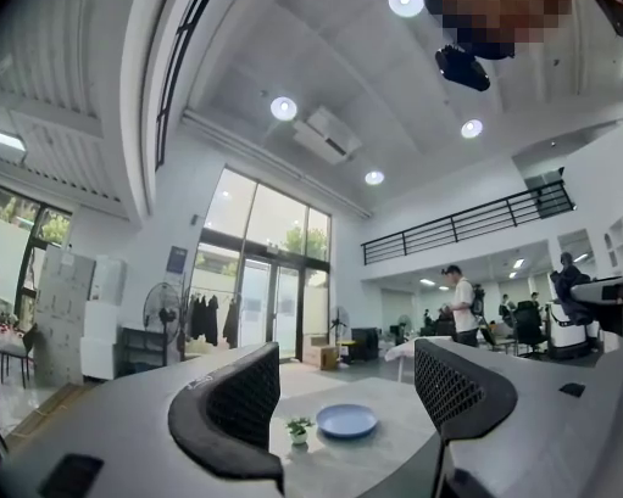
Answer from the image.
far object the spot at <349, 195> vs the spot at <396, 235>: The spot at <349, 195>
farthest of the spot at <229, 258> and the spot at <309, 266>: The spot at <309, 266>
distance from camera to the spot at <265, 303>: 13.7 feet
